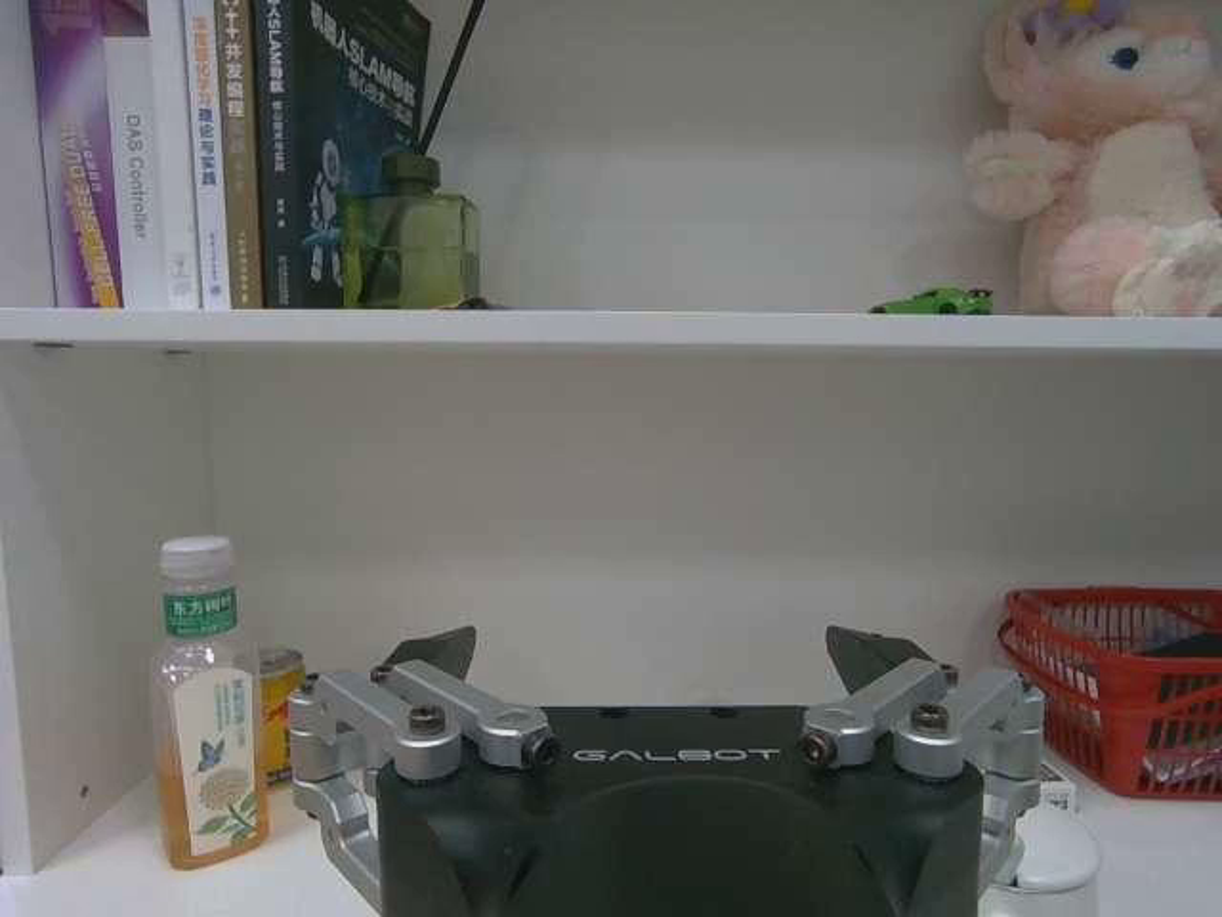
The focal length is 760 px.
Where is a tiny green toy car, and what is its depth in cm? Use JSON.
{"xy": [948, 300], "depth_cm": 49.9}
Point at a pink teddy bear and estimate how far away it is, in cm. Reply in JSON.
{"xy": [1110, 86], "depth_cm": 55.6}
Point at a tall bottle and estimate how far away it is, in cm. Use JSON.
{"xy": [205, 667], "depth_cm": 46.4}
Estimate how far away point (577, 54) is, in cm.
63.8
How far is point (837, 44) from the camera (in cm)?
64.1
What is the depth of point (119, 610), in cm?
55.1
